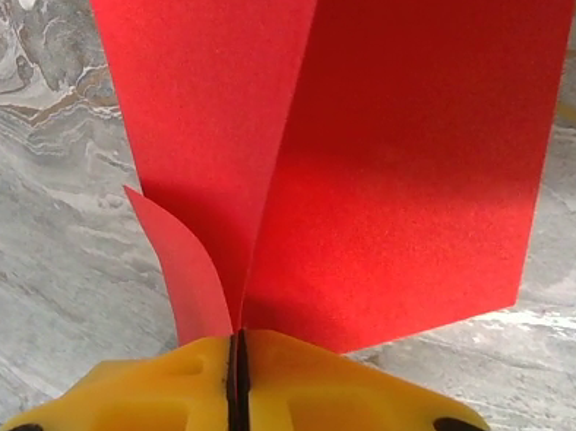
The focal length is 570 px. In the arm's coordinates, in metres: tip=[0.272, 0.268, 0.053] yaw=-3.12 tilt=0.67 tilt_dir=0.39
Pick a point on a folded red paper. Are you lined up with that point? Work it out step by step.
Folded red paper: at (347, 56)
Going straight down, the gripper lands at: (336, 233)
Gap right in the image ≈ -0.003 m
Gap up in the image ≈ 0.038 m
Image right, in the arm's axes = (cos(yaw), sin(yaw)) = (cos(-3.12), sin(-3.12)) = (-1.000, -0.022)
Image up, in the arm's axes = (-sin(yaw), cos(yaw)) = (0.022, -1.000)
Move = gap right * image right + gap up * image up = -0.003 * (-1.000, -0.022) + 0.038 * (0.022, -1.000) = (0.004, -0.038) m
Goal = tip + move = (0.272, 0.268) + (0.004, -0.038) = (0.276, 0.230) m
Length of the move = sqrt(0.004^2 + (-0.038)^2) = 0.038 m
Lined up (within 0.02 m)? 0.038 >= 0.02, so no
